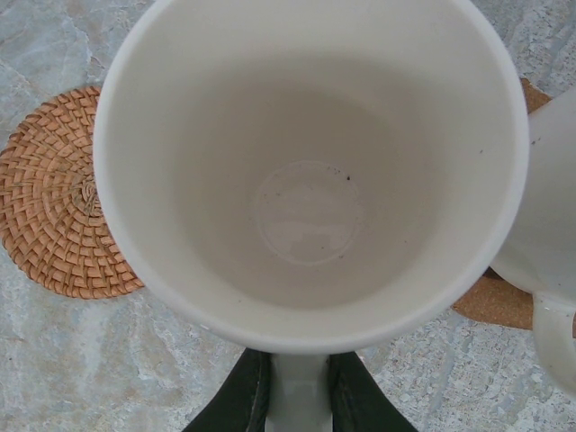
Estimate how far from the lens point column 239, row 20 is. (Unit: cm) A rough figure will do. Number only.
8
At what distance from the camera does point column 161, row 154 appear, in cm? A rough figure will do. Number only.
8
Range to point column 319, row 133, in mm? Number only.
132
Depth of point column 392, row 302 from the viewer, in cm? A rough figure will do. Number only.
7
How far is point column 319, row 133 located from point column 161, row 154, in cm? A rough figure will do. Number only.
7
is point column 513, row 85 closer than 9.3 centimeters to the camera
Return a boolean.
True
